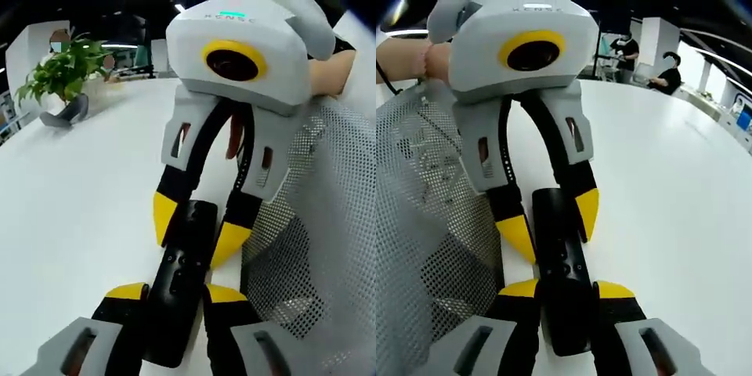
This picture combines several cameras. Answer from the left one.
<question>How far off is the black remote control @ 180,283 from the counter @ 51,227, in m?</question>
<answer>about 0.17 metres</answer>
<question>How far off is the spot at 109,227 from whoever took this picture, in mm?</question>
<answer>about 156 millimetres</answer>
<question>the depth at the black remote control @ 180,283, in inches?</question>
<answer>about 4 inches</answer>
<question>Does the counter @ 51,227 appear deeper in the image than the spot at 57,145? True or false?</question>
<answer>false</answer>
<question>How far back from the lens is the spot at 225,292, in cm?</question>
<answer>about 8 centimetres</answer>
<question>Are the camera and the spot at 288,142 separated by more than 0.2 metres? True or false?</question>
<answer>false</answer>
